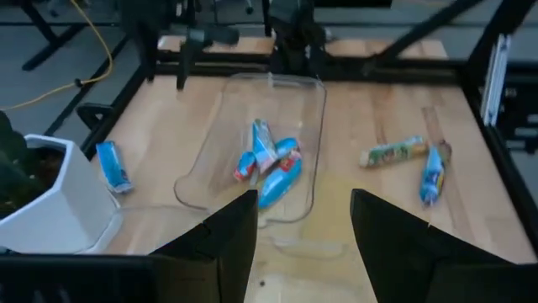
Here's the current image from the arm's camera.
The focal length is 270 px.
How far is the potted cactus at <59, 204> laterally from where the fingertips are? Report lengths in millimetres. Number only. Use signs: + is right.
-256

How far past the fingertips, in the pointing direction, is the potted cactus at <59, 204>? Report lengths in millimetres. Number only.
175

